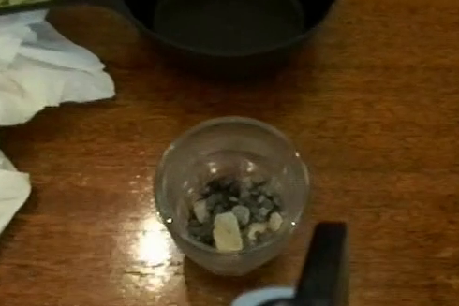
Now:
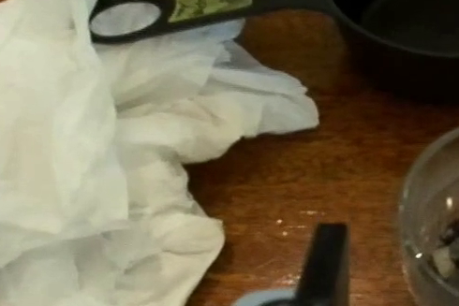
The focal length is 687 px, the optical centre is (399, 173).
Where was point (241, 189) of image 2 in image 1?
[46, 147]
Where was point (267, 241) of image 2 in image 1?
[68, 189]
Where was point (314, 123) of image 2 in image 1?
[110, 94]
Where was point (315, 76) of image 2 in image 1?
[113, 51]
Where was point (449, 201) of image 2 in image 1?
[211, 166]
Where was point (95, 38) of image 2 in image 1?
out of view
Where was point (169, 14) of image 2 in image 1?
out of view
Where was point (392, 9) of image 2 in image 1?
out of view
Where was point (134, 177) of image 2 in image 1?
out of view
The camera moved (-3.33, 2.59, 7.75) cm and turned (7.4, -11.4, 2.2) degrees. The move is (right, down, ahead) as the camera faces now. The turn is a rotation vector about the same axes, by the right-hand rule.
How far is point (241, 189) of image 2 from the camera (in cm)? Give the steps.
Match in image 1: (46, 147)
Lens distortion: small
With the camera's turn undone = (46, 147) rotated by (-7.4, 11.4, -2.2) degrees = (205, 245)
Parallax in y = 245 − 189 = 56 px
Pixels from centre = 245 − 173 = 72 px
Depth = (focal length × move down − pixels from centre × move ahead) ÷ parallax = (687 × 2.59 − 72 × 7.75) ÷ 56 = (1779.33 − 558) ÷ 56 = 1221.33 ÷ 56 = 21.8 cm
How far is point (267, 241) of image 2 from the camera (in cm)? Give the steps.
Match in image 1: (68, 189)
Lens distortion: small
With the camera's turn undone = (68, 189) rotated by (-7.4, 11.4, -2.2) degrees = (223, 284)
Parallax in x = 223 − 267 = -44 px
Pixels from centre = 223 − 399 = -176 px
Depth = (focal length × move right − pixels from centre × move ahead) ÷ parallax = (687 × (-3.33) − (-176) × 7.75) ÷ (-44) = (-2287.71 − (-1364)) ÷ (-44) = -923.71 ÷ (-44) = 21.0 cm
